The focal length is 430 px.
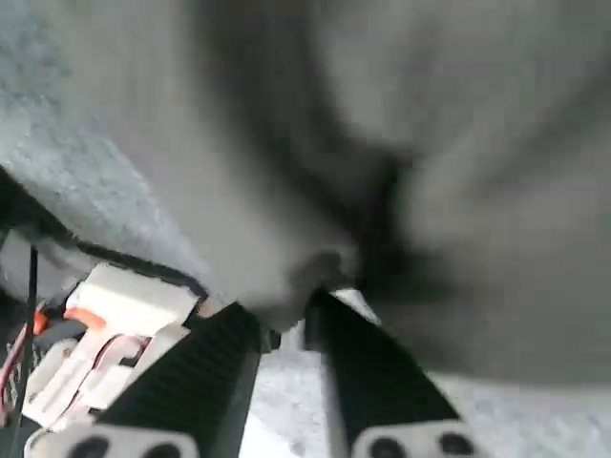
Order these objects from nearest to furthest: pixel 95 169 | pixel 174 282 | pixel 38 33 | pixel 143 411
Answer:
pixel 143 411 → pixel 38 33 → pixel 95 169 → pixel 174 282

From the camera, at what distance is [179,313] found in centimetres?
20.5

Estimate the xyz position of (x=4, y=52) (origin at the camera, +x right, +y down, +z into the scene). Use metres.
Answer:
(-0.093, -0.053, 0.129)

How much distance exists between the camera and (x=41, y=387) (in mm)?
229

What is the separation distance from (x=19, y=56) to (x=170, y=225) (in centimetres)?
7.7

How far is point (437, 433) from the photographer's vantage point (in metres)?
0.078

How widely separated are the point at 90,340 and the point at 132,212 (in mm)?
101

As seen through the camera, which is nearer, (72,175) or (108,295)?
(72,175)

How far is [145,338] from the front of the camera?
0.232 m

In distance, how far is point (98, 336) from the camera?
0.779ft

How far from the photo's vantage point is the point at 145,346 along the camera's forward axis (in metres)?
0.233

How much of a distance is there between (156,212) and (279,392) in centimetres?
16.7

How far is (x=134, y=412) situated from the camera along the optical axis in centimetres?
8.0

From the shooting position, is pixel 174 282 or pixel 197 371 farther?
pixel 174 282

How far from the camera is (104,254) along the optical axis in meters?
0.217

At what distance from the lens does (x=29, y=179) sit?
0.187 m

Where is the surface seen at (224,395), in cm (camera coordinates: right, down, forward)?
(-1.8, 3.4, 8.8)

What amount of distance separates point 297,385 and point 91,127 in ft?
0.621

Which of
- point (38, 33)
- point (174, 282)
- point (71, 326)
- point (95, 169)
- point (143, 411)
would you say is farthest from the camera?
point (71, 326)

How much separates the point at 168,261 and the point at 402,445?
6.04 inches

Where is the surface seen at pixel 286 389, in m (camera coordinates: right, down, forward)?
(-0.018, 0.104, 0.279)

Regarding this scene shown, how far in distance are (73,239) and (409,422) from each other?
19.5cm

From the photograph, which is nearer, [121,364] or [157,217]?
[157,217]
